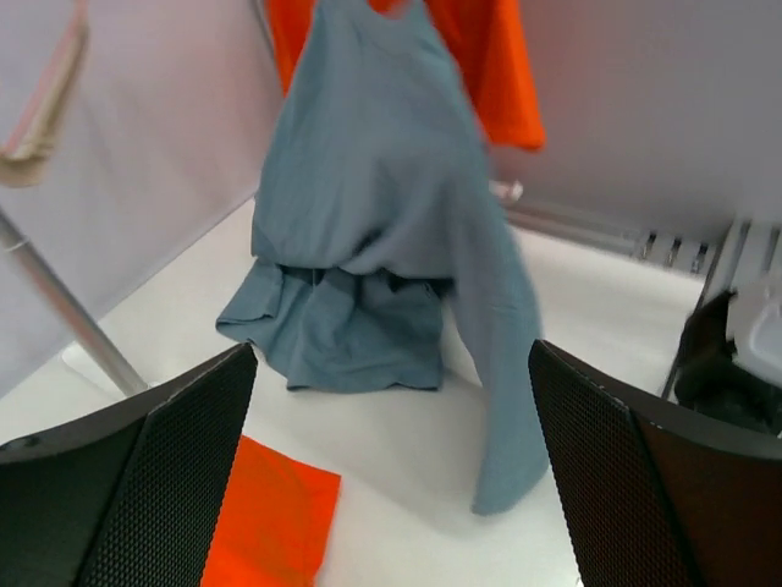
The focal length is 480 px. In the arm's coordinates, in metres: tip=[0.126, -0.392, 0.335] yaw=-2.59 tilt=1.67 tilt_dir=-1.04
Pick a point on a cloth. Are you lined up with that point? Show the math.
Cloth: pixel (482, 31)
Going straight down, the gripper lands: below the picture
Error right in the picture ≈ 0.083 m
Error up in the picture ≈ 0.427 m
Picture right, in the arm's axes = (cos(yaw), sin(yaw)) = (cos(-2.59), sin(-2.59)) = (-0.852, -0.524)
Picture up, in the arm's axes = (-sin(yaw), cos(yaw)) = (0.524, -0.852)
Move = error right * picture right + error up * picture up = 0.083 * (-0.852, -0.524) + 0.427 * (0.524, -0.852) = (0.153, -0.407) m
New position = tip + move = (0.126, -0.392) + (0.153, -0.407) = (0.279, -0.799) m
Distance to move = sqrt(0.153^2 + (-0.407)^2) = 0.435 m
Lined up (within 0.02 m)? 0.435 >= 0.02, so no
